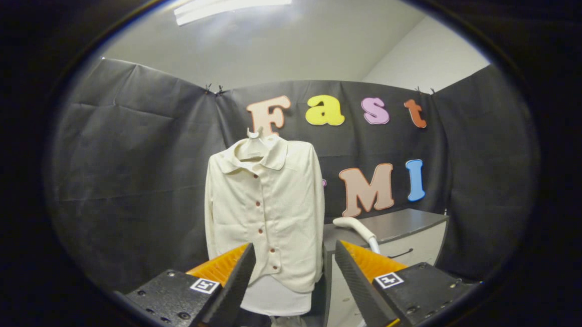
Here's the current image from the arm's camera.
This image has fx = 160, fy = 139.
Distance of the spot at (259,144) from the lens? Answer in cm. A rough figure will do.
57
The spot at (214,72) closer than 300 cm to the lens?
yes
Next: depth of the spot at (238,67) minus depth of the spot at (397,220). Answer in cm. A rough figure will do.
135
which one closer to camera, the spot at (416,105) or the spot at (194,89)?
spot at (194,89)
